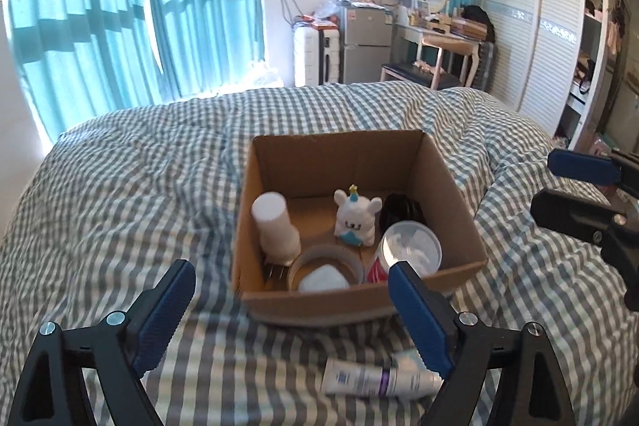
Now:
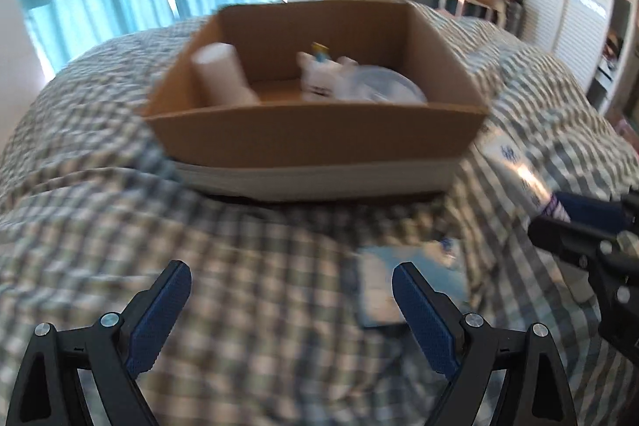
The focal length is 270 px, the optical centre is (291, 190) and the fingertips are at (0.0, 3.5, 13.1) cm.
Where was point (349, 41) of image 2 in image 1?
[367, 164]
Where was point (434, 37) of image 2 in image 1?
[443, 169]
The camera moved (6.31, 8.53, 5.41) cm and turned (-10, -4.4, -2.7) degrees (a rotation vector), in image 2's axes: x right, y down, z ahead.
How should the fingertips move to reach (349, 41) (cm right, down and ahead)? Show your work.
Match in image 1: (367, 164)
Lens distortion: too large to triangulate
Estimated depth ≈ 27.0 cm
Right of the camera ≈ 6.7 cm
Down from the camera ≈ -17.1 cm
From the fingertips = (right, down, depth) - fingertips = (6.7, -17.1, 27.0) - (0.0, 3.5, 13.1) = (6.7, -20.6, 13.9) cm
Between the fingers? no
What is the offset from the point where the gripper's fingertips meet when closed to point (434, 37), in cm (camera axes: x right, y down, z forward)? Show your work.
Match in image 1: (443, 169)
Lens distortion: too large to triangulate
Estimated depth ≈ 18.2 cm
Right of the camera ≈ 12.5 cm
Down from the camera ≈ -13.3 cm
From the fingertips = (right, down, depth) - fingertips = (12.5, -13.3, 18.2) - (0.0, 3.5, 13.1) = (12.5, -16.8, 5.1) cm
Between the fingers? no
